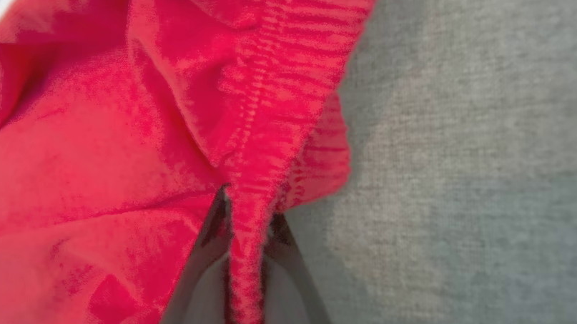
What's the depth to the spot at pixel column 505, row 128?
3.4 inches
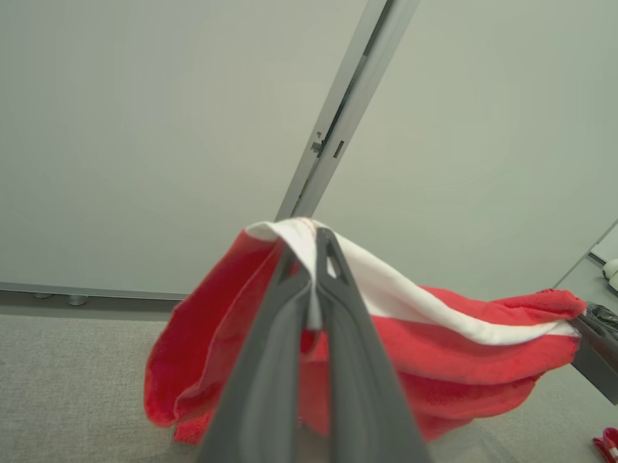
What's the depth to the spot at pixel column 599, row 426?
16.3 inches
